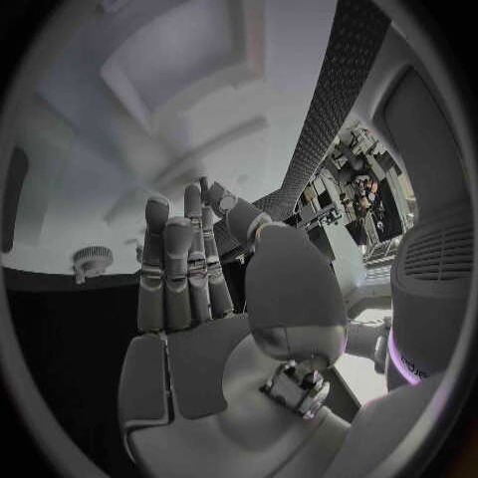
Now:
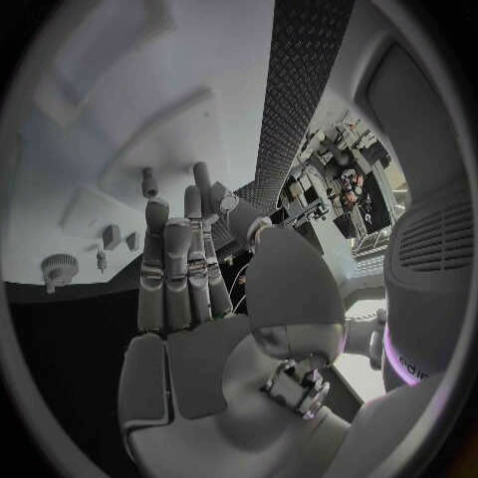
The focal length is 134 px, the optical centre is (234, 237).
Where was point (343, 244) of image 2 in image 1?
[354, 251]
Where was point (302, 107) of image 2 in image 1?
[328, 130]
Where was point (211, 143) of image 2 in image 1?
[256, 161]
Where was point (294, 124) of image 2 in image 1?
[320, 144]
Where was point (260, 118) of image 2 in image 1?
[295, 141]
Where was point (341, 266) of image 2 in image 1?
[351, 273]
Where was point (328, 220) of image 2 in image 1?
[340, 225]
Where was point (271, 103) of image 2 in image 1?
[305, 129]
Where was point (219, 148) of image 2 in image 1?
[260, 164]
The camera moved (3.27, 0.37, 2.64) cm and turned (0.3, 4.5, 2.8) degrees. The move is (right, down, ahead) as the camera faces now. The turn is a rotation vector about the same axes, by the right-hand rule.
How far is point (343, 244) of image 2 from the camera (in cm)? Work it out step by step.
In image 1: (354, 251)
Lens distortion: too large to triangulate
Depth ≈ 286.5 cm
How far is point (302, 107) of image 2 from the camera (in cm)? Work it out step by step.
In image 1: (328, 130)
Lens distortion: too large to triangulate
Depth ≈ 12.8 cm
